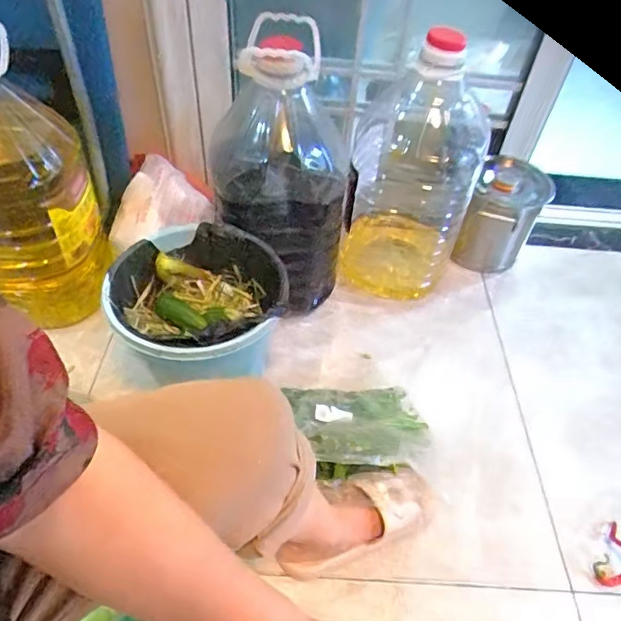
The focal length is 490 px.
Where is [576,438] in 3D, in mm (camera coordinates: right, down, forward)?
(485, 233, 898)

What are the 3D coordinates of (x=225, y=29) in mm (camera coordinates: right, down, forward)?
(-183, -604, 1061)

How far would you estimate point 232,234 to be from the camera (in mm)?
796

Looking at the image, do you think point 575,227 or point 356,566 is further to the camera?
point 575,227

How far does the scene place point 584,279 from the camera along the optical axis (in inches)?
44.66

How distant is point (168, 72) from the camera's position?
1116mm

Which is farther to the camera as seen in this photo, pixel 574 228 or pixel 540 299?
pixel 574 228

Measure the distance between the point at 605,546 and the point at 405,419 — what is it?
36.2 centimetres

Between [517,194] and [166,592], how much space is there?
1.02 meters

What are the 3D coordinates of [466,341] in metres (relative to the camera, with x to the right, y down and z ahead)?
(0.322, 0.064, 1.018)

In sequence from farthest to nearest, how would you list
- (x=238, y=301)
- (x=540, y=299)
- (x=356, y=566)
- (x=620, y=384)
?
(x=540, y=299) → (x=620, y=384) → (x=238, y=301) → (x=356, y=566)

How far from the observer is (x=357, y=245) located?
44.55 inches

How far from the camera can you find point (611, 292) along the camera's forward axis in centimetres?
111.0

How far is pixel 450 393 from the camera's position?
0.93 m

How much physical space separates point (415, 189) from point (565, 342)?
45.1 cm

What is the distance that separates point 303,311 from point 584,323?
60.7 cm

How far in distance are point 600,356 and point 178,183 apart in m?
0.96

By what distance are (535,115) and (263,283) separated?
761mm

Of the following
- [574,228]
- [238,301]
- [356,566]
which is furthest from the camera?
[574,228]

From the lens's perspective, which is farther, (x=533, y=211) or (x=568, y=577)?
(x=533, y=211)

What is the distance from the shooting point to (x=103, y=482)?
0.30m

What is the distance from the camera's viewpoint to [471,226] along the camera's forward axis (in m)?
1.07

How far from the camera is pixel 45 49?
93.0 centimetres
